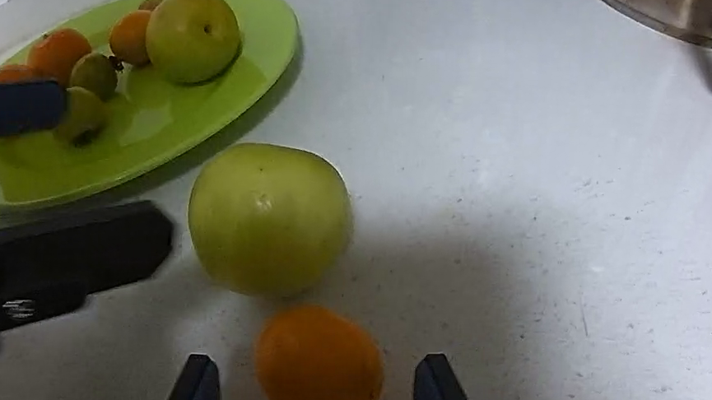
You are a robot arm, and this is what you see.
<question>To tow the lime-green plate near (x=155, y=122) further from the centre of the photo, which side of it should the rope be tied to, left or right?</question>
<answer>left</answer>
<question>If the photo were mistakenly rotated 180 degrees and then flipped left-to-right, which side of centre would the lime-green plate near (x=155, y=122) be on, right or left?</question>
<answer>left</answer>
